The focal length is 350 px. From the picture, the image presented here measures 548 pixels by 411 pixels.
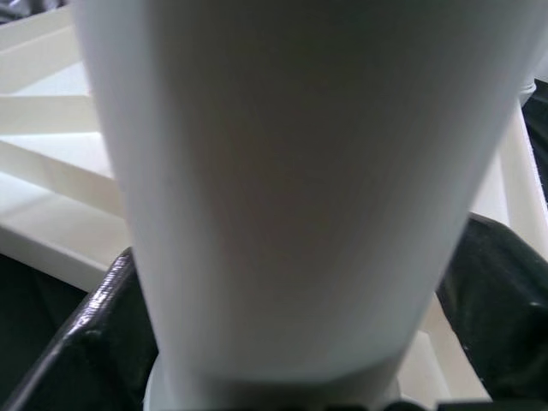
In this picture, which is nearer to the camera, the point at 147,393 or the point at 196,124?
the point at 196,124

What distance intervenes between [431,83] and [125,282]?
65 millimetres

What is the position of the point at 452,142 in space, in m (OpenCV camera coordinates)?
(0.031, -0.010, 0.059)

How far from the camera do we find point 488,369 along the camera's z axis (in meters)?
0.07

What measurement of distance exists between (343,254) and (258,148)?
0.85 inches

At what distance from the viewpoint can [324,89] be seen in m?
0.05

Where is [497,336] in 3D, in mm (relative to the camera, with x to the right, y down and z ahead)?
(43, 26, 65)

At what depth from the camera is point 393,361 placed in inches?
2.84

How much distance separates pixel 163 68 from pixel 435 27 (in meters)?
0.04

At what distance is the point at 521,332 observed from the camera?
2.41 inches

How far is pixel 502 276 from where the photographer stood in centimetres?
6.5

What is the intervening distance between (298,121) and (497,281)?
0.05 meters

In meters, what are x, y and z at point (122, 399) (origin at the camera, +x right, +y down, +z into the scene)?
(-0.028, 0.037, 0.064)

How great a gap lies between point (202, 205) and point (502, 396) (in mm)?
67

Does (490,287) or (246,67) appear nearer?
(246,67)

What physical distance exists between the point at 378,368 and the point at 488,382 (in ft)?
0.08

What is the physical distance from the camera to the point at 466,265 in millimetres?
72

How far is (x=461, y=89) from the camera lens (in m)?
0.06

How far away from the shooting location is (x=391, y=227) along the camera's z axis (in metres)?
0.06

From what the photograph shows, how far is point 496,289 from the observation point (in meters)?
0.07

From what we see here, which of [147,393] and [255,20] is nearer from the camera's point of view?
[255,20]
